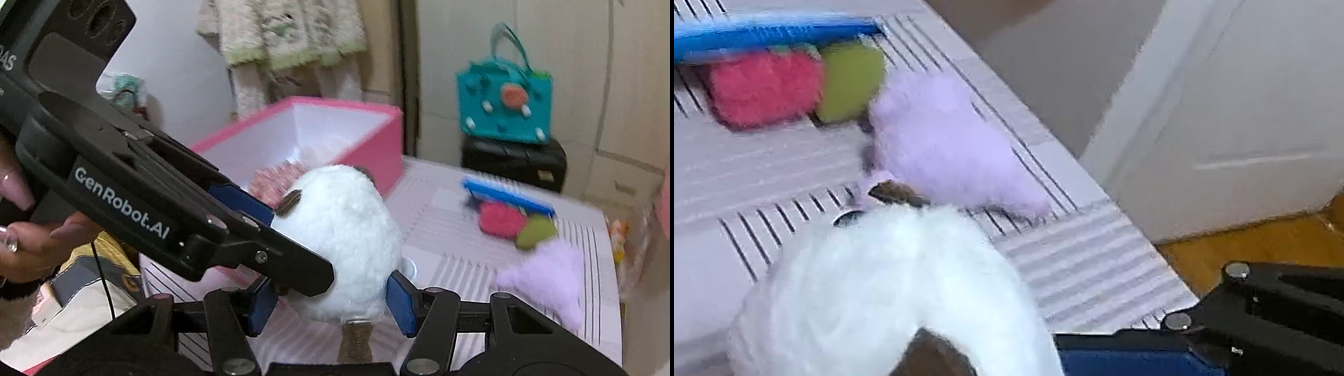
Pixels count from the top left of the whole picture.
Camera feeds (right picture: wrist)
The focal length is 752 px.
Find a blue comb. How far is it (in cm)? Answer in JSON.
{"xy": [769, 36], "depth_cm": 37.9}
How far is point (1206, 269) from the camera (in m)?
1.46
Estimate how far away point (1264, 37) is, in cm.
102.0
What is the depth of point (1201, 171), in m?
1.28
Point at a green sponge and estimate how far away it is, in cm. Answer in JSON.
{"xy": [849, 81], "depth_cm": 40.9}
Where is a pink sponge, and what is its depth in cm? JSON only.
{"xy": [764, 91], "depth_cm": 38.6}
